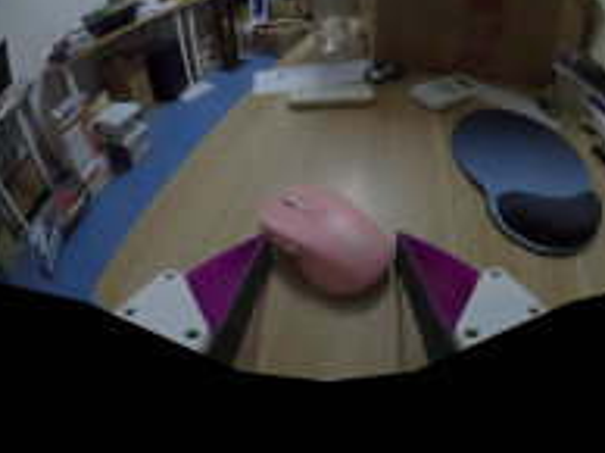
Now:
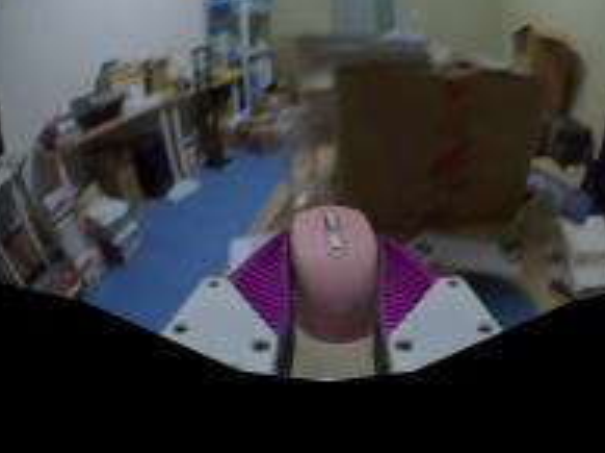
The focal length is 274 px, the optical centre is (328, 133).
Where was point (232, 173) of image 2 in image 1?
[247, 74]
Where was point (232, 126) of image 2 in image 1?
[248, 29]
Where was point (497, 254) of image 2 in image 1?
[536, 108]
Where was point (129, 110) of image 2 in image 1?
[144, 15]
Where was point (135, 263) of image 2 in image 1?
[144, 166]
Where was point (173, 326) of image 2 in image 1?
on the gripper
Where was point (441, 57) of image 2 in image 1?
out of view
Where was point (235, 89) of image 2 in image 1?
out of view
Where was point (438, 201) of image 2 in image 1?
[474, 42]
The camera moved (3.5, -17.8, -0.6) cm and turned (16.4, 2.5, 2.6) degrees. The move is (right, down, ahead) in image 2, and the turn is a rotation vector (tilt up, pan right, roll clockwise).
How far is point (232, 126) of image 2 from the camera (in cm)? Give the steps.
In image 1: (248, 29)
Lens distortion: too large to triangulate
Depth ≈ 279.0 cm
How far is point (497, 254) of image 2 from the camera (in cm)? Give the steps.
In image 1: (536, 108)
Lens distortion: too large to triangulate
Depth ≈ 40.5 cm
